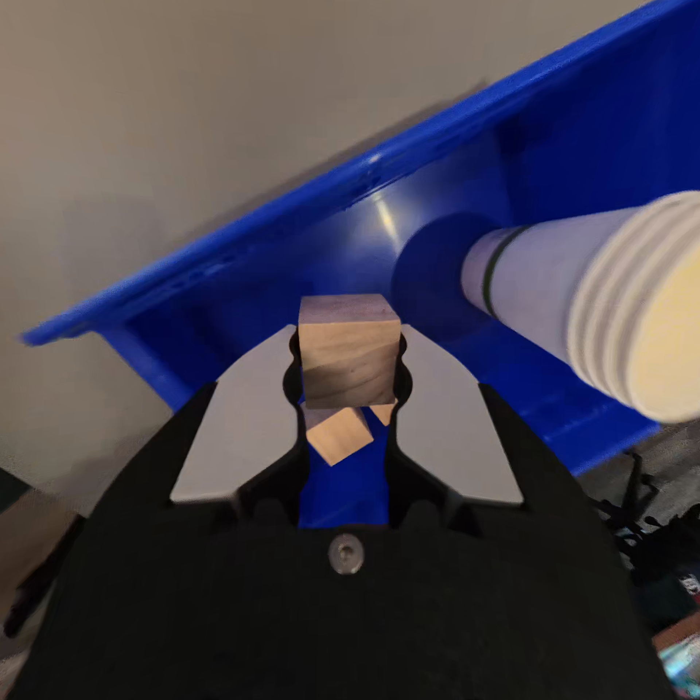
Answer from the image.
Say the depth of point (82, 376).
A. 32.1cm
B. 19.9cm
B. 19.9cm
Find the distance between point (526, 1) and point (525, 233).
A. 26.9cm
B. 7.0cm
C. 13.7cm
C. 13.7cm
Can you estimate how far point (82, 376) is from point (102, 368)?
1.5cm
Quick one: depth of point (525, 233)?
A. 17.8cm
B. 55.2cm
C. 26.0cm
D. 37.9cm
A. 17.8cm
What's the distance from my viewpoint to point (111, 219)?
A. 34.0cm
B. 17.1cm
B. 17.1cm
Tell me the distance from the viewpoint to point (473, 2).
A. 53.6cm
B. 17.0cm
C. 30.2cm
B. 17.0cm
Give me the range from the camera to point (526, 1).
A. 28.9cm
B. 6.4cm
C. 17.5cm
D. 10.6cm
C. 17.5cm
